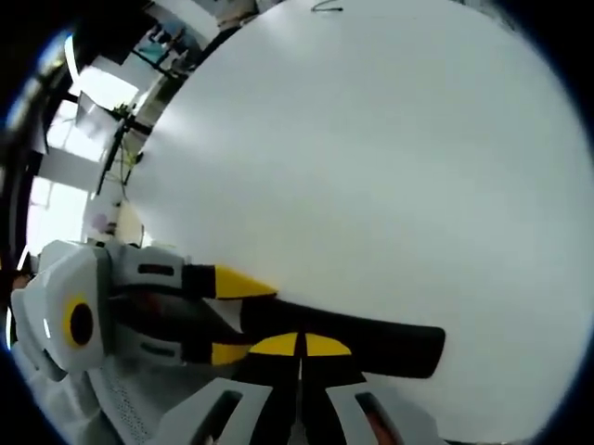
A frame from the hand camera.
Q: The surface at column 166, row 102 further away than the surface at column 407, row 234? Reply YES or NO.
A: YES
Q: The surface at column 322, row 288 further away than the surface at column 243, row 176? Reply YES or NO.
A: NO
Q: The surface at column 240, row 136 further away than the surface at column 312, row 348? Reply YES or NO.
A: YES
